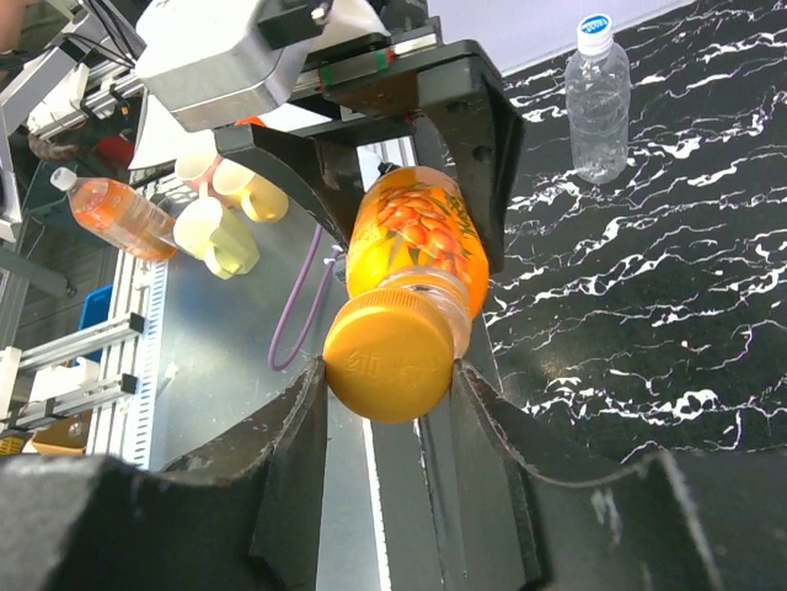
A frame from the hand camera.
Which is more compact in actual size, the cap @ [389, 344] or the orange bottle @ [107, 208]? cap
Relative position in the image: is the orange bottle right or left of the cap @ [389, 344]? left
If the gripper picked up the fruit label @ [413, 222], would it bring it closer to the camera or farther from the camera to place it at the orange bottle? farther
